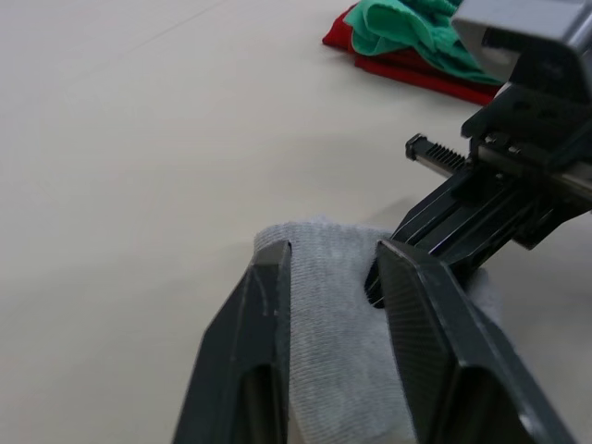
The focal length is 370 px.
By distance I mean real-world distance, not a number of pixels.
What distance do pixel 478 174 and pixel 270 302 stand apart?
125 mm

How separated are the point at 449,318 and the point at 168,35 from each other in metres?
0.353

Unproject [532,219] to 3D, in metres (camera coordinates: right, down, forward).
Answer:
(0.093, 0.000, 0.141)

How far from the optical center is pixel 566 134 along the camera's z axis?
124 millimetres

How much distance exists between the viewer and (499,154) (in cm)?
14.0

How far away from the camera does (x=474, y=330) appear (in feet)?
0.199

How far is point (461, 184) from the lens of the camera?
15.7cm

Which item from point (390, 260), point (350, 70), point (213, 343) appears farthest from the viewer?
point (350, 70)

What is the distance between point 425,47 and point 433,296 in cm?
29.7

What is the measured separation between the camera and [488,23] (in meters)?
0.115

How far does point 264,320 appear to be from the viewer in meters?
0.064

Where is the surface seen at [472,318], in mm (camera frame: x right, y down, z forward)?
(31, 17, 63)

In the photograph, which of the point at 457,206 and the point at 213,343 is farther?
the point at 457,206

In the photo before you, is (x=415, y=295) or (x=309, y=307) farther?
(x=309, y=307)

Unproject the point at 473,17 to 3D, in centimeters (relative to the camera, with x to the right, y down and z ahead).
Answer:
(5.9, -6.8, 11.9)

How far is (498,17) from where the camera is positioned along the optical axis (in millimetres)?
113

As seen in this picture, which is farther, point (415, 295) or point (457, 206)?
point (457, 206)

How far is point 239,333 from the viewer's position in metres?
0.062

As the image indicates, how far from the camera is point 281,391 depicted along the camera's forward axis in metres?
0.061

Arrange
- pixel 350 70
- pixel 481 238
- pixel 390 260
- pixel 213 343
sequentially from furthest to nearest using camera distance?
pixel 350 70, pixel 481 238, pixel 390 260, pixel 213 343

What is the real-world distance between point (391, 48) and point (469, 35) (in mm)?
207

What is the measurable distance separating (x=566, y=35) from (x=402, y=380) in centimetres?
10.4

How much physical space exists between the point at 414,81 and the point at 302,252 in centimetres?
24.5
